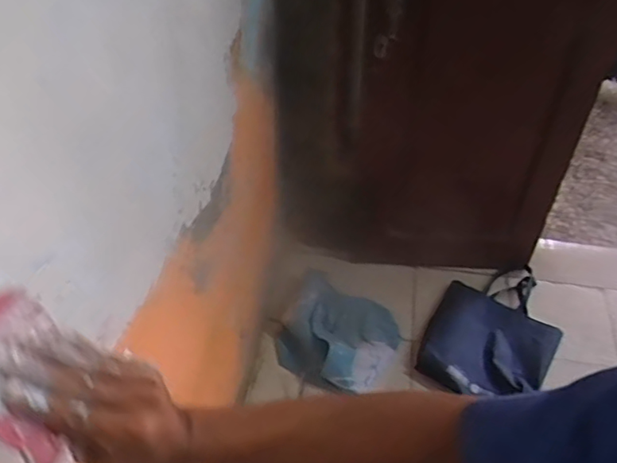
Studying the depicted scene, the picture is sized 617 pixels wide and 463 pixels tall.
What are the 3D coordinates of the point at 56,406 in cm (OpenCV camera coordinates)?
(-16.3, 11.3, 36.7)

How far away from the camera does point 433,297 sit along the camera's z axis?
1.816 m

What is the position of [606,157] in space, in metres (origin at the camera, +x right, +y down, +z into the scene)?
(1.376, -0.340, 2.628)

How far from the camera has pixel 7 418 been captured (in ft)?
1.159

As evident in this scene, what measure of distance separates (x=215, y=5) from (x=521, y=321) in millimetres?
1371

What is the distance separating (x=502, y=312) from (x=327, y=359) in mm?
624

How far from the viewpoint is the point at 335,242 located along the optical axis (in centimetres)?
196.0

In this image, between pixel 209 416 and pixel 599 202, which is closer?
pixel 209 416

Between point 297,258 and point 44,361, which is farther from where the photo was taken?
point 297,258

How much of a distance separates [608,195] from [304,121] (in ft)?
5.051

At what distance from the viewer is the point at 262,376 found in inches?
63.45

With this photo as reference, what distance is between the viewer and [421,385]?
159.8cm

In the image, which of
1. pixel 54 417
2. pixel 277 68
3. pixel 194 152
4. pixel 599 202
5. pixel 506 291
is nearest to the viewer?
pixel 54 417

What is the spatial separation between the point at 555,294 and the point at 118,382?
5.716 feet

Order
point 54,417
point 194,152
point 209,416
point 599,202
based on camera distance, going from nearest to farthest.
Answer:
point 54,417 < point 209,416 < point 194,152 < point 599,202

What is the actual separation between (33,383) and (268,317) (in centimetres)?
135.7

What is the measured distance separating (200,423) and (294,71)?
1190 mm

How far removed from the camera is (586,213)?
7.686 feet

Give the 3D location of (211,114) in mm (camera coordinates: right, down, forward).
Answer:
(-171, -206, 1001)

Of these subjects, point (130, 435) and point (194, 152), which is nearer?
point (130, 435)

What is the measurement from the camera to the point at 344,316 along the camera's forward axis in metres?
1.772

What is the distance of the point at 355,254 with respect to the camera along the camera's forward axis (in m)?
2.006

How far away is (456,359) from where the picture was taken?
65.08 inches
